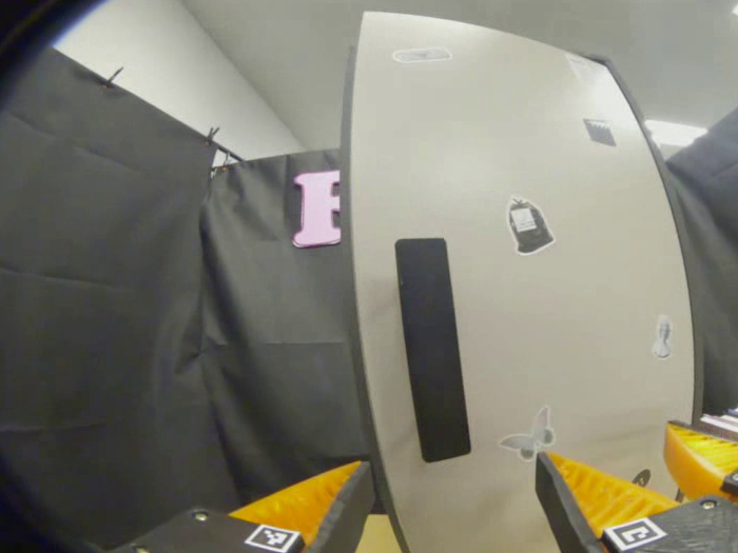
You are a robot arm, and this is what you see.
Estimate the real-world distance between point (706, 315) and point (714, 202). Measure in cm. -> 57.2 centimeters
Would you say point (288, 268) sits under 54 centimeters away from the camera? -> no
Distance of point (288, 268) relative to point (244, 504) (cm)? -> 89.7 centimeters
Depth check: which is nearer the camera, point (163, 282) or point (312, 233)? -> point (163, 282)
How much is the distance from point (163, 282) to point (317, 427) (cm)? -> 66.5 centimeters
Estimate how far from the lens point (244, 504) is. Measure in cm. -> 79.7 centimeters
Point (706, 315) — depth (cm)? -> 71.1 centimeters
